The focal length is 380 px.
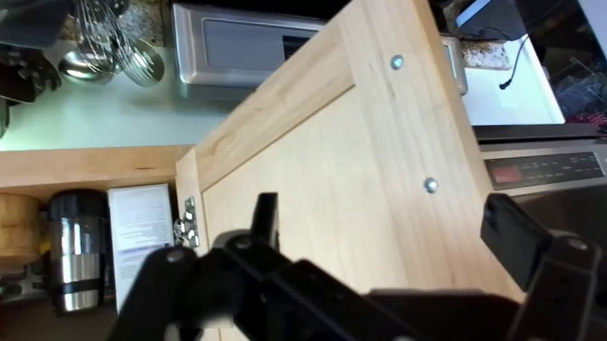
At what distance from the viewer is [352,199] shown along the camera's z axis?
25.3 cm

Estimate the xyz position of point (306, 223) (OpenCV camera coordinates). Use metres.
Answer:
(0.002, 0.041, 0.288)

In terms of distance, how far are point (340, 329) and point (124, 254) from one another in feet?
1.488

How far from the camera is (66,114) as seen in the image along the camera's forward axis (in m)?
0.753

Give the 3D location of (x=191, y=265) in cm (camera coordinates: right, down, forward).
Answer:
(-3.0, 2.6, 10.4)

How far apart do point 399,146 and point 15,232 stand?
43.6 centimetres

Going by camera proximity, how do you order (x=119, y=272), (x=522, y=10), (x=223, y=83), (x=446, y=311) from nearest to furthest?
(x=446, y=311) → (x=119, y=272) → (x=223, y=83) → (x=522, y=10)

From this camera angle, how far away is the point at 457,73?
1.088 m

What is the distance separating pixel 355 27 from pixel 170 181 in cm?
34.4

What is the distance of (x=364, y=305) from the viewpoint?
80 mm

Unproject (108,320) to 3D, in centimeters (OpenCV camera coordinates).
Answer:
(-30.8, 23.8, 60.8)

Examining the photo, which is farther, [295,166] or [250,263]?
[295,166]

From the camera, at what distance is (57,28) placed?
0.567 meters

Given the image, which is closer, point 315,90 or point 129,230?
point 315,90

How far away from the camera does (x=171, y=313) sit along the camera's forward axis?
8.6 centimetres

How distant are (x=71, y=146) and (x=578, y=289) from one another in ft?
2.713

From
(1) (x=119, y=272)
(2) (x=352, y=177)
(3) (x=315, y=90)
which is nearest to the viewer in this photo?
(2) (x=352, y=177)

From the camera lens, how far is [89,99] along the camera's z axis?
2.552 feet

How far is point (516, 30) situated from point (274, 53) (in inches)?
37.71

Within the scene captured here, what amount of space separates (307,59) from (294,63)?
0.052ft

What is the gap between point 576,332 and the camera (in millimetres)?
71

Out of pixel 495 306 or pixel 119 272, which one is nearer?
pixel 495 306

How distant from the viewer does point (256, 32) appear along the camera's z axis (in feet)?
2.654
